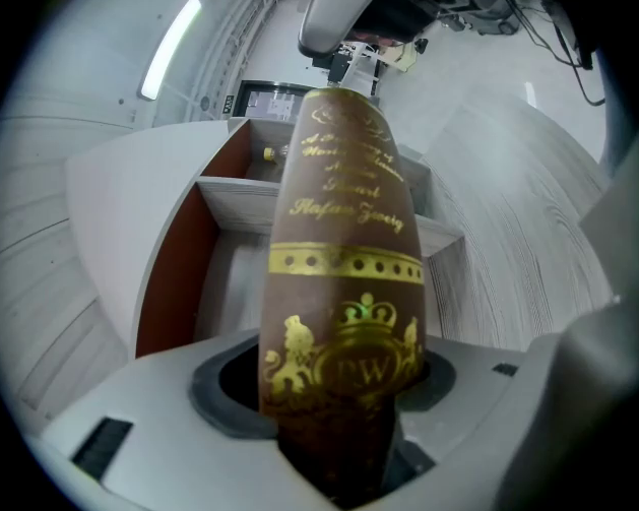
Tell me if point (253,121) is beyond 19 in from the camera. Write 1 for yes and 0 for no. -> 0
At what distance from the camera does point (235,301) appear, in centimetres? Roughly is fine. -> I'd say 25 cm.
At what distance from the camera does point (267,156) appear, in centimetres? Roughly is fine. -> Depth: 33 cm.
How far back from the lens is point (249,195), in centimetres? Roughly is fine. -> That's 21 cm.
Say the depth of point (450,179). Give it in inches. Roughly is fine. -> Approximately 13 in.
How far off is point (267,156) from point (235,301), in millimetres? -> They're about 340 mm apart.
